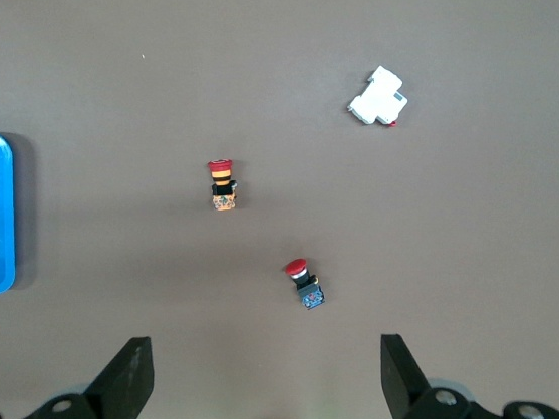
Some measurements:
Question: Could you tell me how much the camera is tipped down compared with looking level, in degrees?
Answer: 79

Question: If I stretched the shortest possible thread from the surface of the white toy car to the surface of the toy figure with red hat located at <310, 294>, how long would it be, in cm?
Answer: 24

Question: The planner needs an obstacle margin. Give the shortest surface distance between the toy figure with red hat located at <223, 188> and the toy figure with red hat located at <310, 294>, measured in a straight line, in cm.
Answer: 13

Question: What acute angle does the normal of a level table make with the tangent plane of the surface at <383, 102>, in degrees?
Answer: 89

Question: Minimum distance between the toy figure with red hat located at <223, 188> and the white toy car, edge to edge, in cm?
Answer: 20

